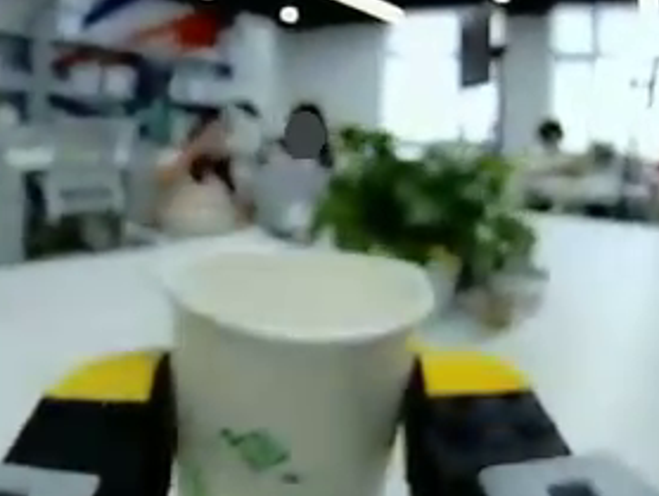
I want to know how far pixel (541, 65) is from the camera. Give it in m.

Its depth is about 5.032 meters.

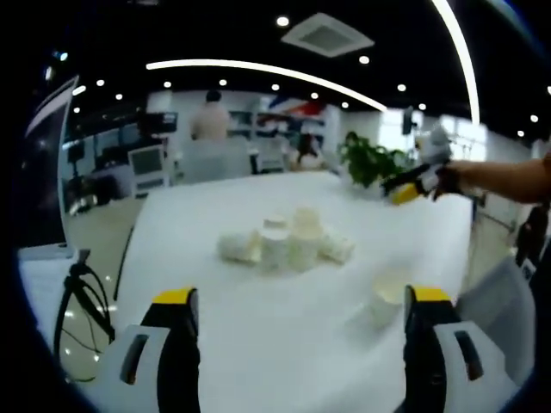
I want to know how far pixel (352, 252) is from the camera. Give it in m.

Its depth is about 0.448 meters.

